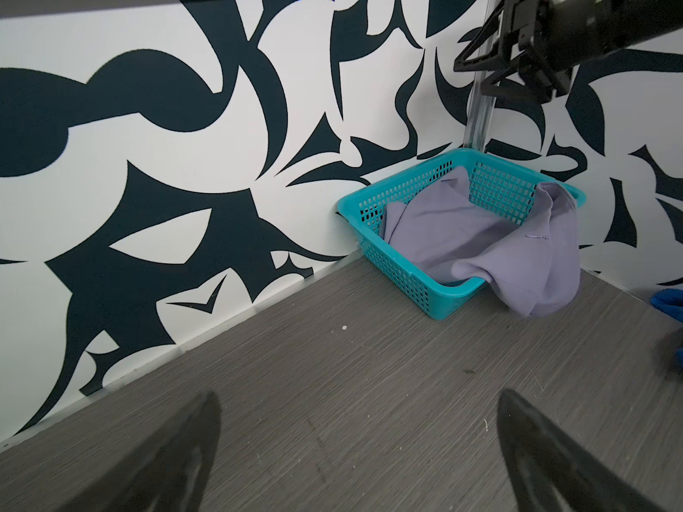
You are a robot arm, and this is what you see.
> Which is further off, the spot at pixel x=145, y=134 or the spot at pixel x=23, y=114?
the spot at pixel x=145, y=134
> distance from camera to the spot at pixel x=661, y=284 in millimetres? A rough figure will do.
459 mm
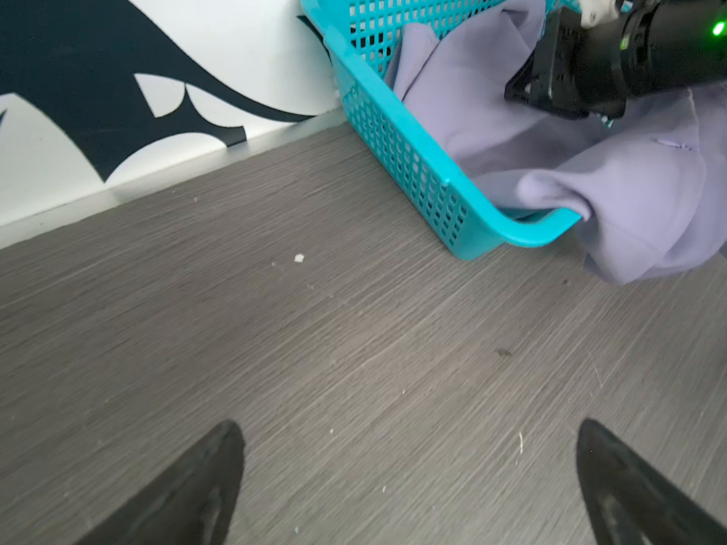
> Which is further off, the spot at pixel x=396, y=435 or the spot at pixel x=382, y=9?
the spot at pixel x=382, y=9
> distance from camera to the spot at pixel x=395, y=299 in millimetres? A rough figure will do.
283 mm
